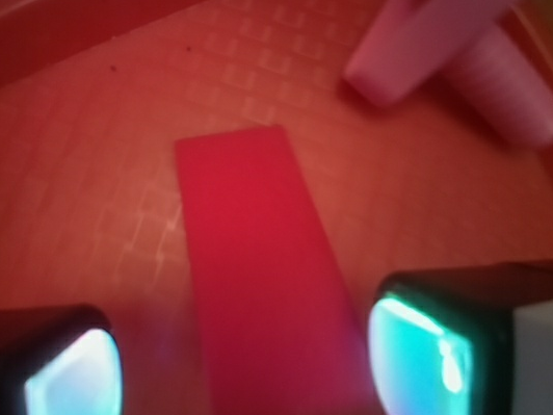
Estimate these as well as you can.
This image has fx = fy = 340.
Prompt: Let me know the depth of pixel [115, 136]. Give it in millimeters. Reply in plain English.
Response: Along the camera's viewing axis, pixel [115, 136] is 100 mm out.

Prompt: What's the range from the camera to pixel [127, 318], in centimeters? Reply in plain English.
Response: From the lens, pixel [127, 318] is about 9.1 cm away.

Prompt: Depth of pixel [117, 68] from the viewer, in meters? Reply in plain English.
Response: The distance between the lens and pixel [117, 68] is 0.104 m.

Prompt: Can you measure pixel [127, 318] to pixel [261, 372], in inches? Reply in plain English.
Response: The straight-line distance between pixel [127, 318] and pixel [261, 372] is 1.6 in.

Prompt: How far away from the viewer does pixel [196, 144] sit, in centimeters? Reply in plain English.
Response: Looking through the camera, pixel [196, 144] is about 10.3 cm away.

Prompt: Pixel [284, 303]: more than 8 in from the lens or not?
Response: no

